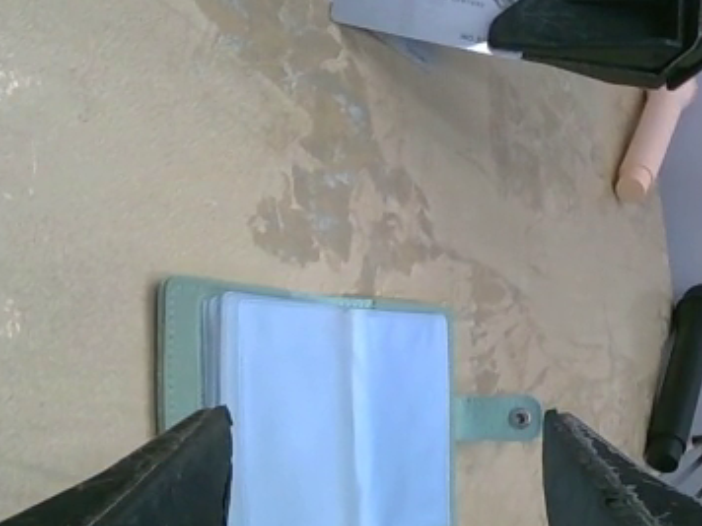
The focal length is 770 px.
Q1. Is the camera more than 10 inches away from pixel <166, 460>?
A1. No.

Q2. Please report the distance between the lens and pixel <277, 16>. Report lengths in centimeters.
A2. 30.5 centimeters.

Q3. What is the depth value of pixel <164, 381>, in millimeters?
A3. 228 millimeters.

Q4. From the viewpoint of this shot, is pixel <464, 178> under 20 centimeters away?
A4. No.

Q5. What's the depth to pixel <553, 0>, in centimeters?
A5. 32.8 centimeters.

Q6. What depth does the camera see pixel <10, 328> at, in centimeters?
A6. 20.0 centimeters.

